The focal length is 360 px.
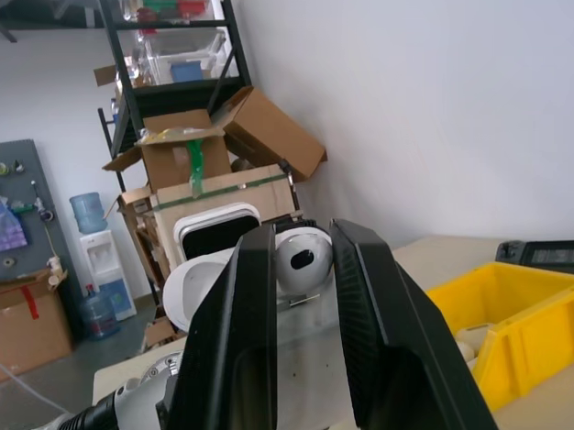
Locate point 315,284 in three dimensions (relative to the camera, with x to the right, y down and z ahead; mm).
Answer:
(7, 18, 94)

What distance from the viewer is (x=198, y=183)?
1.09m

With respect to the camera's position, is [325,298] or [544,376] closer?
[325,298]

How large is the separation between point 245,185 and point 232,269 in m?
1.10

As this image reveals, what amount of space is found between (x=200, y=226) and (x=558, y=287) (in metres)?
0.41

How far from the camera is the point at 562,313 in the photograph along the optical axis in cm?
33.5

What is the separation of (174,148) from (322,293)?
1067mm

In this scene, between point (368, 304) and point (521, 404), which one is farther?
point (521, 404)

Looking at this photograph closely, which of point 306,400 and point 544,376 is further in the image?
point 544,376

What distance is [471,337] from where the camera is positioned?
1.294 ft

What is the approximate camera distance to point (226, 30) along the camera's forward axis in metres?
1.42

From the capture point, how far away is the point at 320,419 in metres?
0.10

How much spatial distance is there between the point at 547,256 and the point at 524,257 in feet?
0.11

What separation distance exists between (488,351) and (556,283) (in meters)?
0.16

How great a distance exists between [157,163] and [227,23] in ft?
2.25

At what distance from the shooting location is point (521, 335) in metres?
0.32

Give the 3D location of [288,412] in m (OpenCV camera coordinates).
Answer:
(0.000, 0.054, 0.098)

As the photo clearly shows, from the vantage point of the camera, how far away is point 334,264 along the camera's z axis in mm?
92

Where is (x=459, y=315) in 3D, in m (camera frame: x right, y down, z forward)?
(0.208, 0.121, 0.433)

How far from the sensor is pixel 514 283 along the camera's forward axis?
1.490 ft

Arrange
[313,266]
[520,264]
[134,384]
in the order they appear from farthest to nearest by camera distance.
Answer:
1. [520,264]
2. [134,384]
3. [313,266]

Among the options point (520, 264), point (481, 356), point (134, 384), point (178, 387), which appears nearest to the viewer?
point (178, 387)

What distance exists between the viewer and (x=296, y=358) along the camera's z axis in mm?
97
